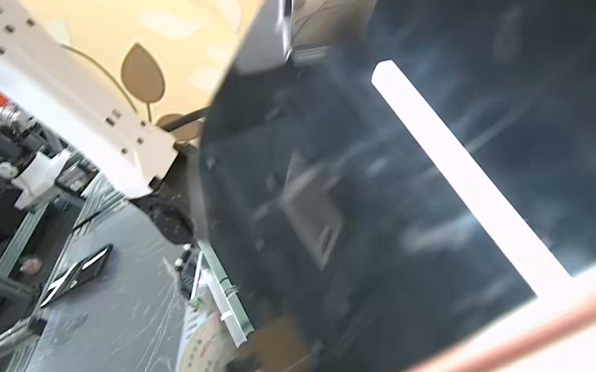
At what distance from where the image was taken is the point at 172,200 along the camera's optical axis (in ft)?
1.48

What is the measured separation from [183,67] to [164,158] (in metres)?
0.34

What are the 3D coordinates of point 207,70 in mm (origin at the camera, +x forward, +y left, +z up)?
(738, 149, 185)

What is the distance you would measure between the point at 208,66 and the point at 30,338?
0.55 m

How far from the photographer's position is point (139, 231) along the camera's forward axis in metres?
0.76

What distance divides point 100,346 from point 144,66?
1.397 ft

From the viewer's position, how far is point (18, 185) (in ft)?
4.22

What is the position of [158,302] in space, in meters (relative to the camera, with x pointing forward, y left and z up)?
(0.578, 0.189, -0.154)

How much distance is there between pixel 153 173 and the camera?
0.43 m

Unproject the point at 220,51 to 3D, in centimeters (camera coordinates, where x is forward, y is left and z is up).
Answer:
(71.9, 12.3, 21.1)

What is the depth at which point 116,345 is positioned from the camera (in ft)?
1.90

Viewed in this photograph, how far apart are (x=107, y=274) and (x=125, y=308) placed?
13.5cm

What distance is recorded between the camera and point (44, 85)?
368mm

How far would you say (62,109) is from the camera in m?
0.38

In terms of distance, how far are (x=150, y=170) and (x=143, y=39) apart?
360mm

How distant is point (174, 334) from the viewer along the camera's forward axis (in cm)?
51.0

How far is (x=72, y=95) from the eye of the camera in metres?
0.38
